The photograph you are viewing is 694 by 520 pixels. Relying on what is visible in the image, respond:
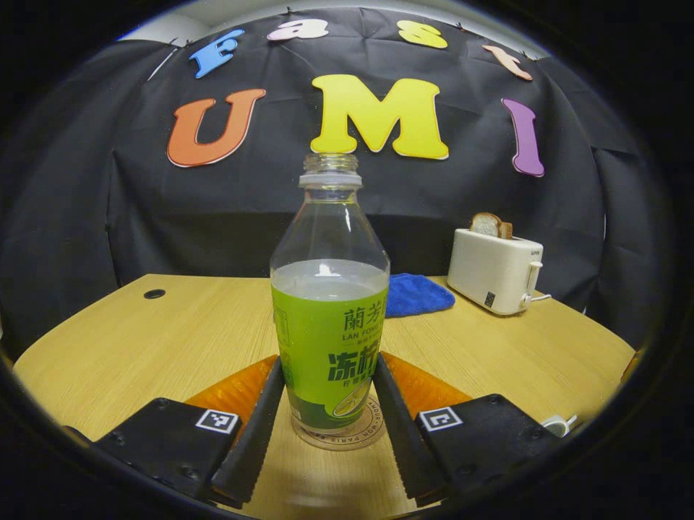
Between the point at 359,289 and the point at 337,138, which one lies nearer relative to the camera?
the point at 359,289

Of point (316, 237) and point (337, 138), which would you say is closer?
point (316, 237)

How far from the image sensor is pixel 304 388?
0.107 meters

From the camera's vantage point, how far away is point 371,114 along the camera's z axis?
0.454 meters

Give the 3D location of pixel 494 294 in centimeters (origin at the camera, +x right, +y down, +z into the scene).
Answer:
(27.2, 6.8, 35.7)

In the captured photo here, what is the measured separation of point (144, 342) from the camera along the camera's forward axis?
0.730ft

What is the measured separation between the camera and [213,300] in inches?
15.83

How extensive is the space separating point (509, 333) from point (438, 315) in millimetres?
136

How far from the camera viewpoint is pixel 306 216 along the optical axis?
10.4 cm

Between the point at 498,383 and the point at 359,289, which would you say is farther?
the point at 498,383

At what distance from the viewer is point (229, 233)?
0.503 metres

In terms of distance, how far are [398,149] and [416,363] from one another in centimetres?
49.8

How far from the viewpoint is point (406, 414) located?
0.073m

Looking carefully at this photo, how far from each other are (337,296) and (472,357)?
0.881ft

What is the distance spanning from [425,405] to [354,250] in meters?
0.086

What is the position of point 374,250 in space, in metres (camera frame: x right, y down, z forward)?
(0.013, -0.005, 0.106)

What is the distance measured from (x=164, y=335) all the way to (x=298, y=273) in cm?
32.8

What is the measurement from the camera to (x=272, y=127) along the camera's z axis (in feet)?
1.462

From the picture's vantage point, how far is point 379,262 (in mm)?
106

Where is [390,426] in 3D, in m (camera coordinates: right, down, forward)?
(0.023, 0.088, 0.080)

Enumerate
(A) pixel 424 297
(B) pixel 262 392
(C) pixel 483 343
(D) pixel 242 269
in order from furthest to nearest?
(D) pixel 242 269 > (A) pixel 424 297 > (C) pixel 483 343 > (B) pixel 262 392

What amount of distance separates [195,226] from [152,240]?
186 mm

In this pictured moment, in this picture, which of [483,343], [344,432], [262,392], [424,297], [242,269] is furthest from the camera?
[242,269]
